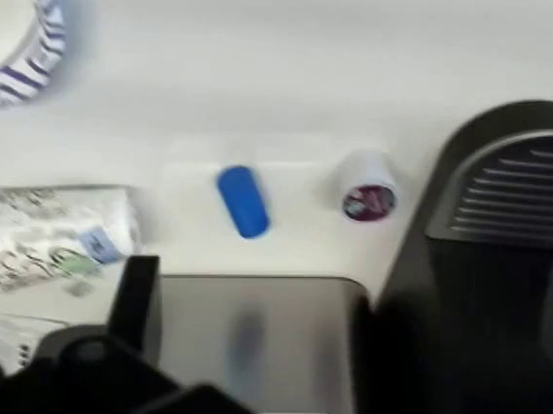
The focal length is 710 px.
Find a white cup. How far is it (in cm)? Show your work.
Pixel: (57, 235)
Edge pixels: (55, 186), (60, 279)
Size in pixels = √((60 − 55)² + (279 − 186)²) = 93 px
Physical size ≈ 7.6 cm
Depth = focal length × physical size ÷ size in pixels = 710 × 7.6 ÷ 93 = 58.0 cm
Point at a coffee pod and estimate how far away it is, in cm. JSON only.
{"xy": [367, 186], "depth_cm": 53.1}
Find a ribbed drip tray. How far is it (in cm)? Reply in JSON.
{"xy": [550, 188], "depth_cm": 52.9}
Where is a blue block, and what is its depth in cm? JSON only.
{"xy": [243, 202], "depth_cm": 57.4}
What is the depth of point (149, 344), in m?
0.132
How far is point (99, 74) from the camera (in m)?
0.525
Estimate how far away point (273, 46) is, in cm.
50.0
